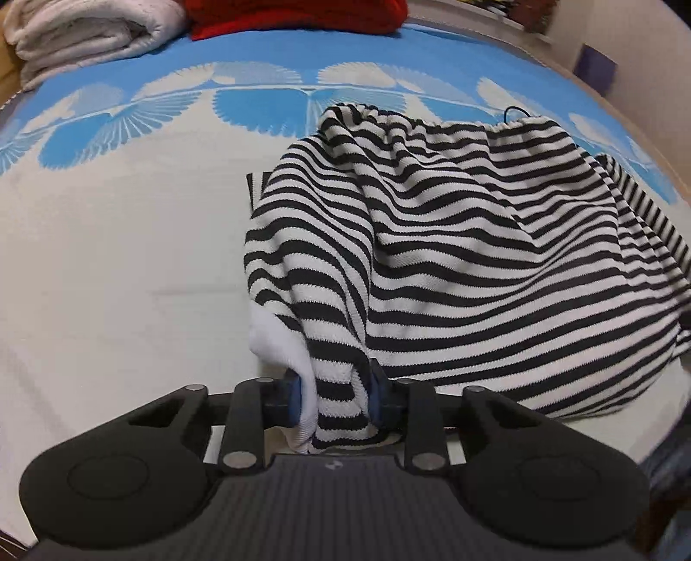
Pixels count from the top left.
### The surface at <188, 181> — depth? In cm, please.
Roughly 26.7 cm.

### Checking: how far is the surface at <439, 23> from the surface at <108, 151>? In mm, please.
Roughly 1276 mm.

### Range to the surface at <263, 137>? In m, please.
Roughly 0.314 m.

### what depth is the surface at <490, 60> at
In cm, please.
Roughly 69.1 cm.

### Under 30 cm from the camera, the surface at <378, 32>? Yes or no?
No.

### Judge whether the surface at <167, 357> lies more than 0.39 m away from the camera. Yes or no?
No.

